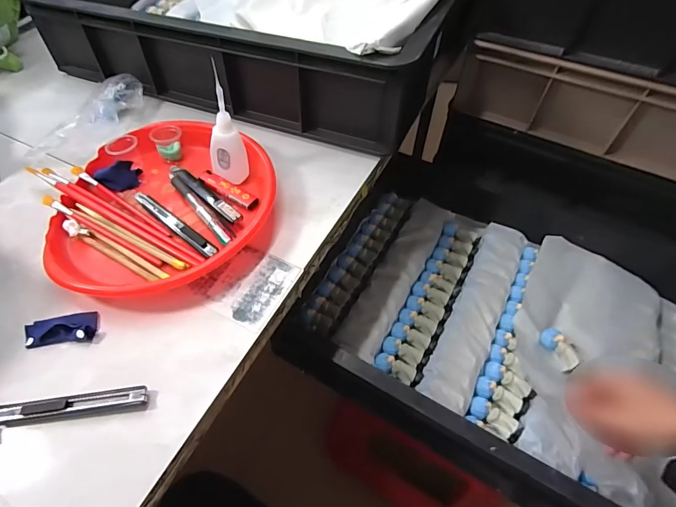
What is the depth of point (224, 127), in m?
0.418
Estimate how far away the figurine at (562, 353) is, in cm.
52.4
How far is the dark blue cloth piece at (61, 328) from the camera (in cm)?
36.6
